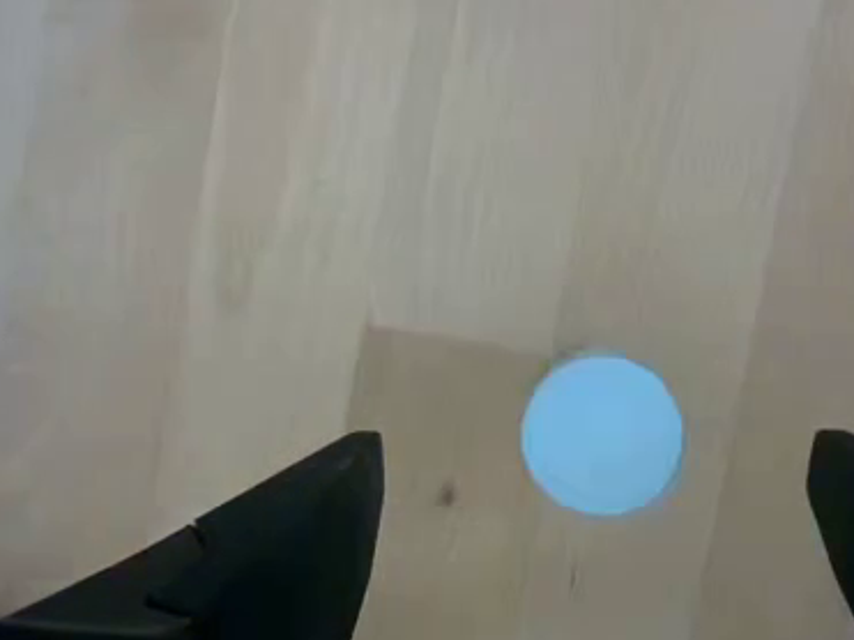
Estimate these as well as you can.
Seen from the camera, the medicine bottle at x=601, y=429 lies at a depth of 12.1 centimetres.
The medicine bottle at x=601, y=429 has a width of 2.6 centimetres.
